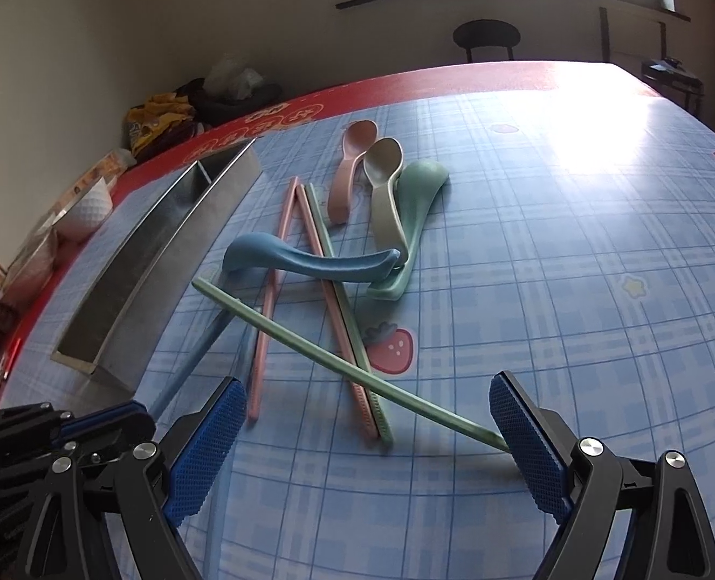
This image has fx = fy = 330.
From where the picture was taken, the spot at pixel (215, 434) is about 9 cm away.
The camera sees the spot at pixel (603, 141) at a depth of 22 cm.
Between the green chopstick at pixel (317, 351) and the white bowl at pixel (90, 205), the one lying at greater depth is the white bowl.
Of the spot at pixel (425, 400) and the spot at pixel (325, 144), the one in front from the camera's view is the spot at pixel (425, 400).
Comparing how far the spot at pixel (122, 176) and the spot at pixel (588, 252) are from the camera, the nearer is the spot at pixel (588, 252).
The depth of the spot at pixel (397, 44) is 100 cm.
